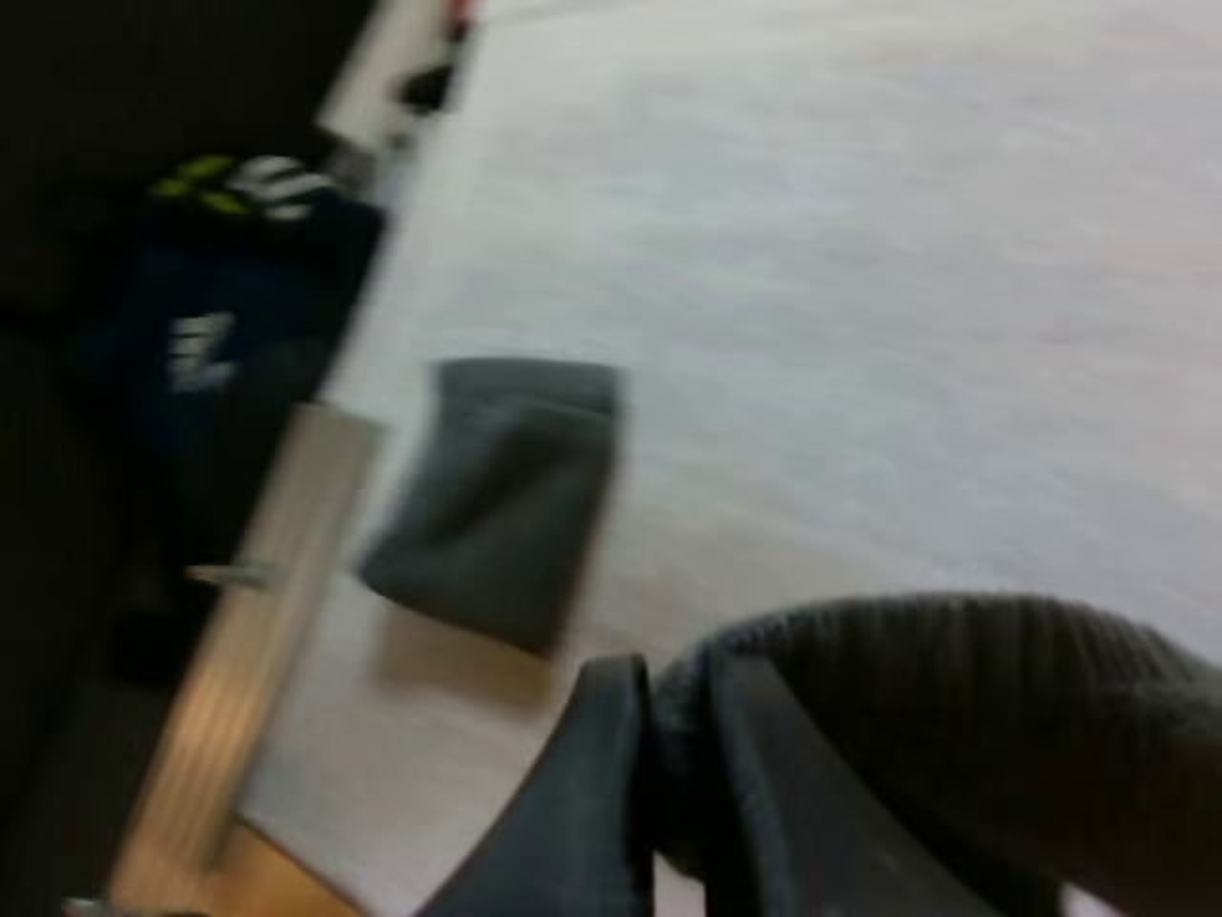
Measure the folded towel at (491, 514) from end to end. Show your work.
Actual span ≈ 16.2 cm
Endpoints: (452, 626), (545, 361)
Apparent span = sqrt((545 - 452)^2 + (626 - 361)^2) = 281 px
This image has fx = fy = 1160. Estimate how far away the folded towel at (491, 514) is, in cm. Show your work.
Depth = focal length * actual span / apparent span = 1160 * 16.2 / 281 = 66.9 cm
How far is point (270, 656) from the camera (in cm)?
76.1
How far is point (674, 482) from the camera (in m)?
0.609
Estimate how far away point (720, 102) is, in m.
0.678
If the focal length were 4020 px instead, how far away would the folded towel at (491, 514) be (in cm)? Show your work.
Depth = focal length * actual span / apparent span = 4020 * 16.2 / 281 = 231.8 cm
